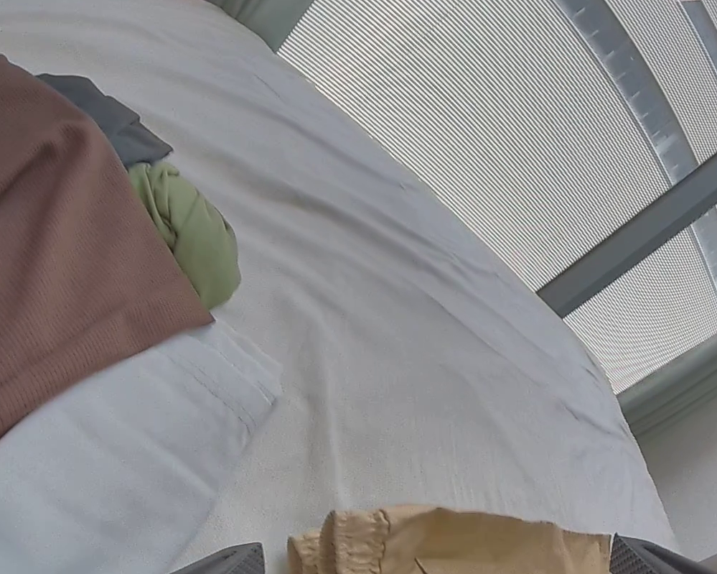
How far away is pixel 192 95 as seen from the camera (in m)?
0.482

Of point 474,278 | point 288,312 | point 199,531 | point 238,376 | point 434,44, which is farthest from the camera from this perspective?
point 434,44

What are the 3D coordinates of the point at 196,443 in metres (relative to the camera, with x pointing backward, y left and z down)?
(-0.184, 0.090, 0.080)

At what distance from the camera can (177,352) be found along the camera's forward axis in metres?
0.205

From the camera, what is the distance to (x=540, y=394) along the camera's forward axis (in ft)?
2.051

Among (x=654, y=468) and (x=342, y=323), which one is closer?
(x=342, y=323)

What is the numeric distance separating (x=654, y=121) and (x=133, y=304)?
5.129 ft

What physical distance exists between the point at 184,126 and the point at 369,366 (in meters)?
0.347

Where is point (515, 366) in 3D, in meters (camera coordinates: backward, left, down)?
(-0.623, -0.284, 0.140)

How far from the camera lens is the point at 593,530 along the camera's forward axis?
40.7cm

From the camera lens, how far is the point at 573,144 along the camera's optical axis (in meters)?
1.147

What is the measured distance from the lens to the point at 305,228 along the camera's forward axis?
0.450 metres

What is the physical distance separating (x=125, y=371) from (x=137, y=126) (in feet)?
0.709

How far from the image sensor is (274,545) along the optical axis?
0.188 metres

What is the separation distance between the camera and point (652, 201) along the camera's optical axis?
120.1 cm

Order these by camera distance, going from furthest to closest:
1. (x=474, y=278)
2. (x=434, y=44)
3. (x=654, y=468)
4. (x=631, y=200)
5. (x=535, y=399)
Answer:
(x=654, y=468)
(x=631, y=200)
(x=434, y=44)
(x=474, y=278)
(x=535, y=399)

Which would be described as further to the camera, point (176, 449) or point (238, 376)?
point (238, 376)

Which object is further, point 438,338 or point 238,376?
point 438,338

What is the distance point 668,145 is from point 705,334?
37.40 inches

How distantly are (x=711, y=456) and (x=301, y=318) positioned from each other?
2.124m

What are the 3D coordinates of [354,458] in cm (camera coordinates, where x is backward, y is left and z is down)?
(-27.0, 0.6, 13.2)

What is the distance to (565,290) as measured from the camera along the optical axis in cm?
137.1

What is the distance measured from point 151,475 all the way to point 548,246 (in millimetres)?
1507
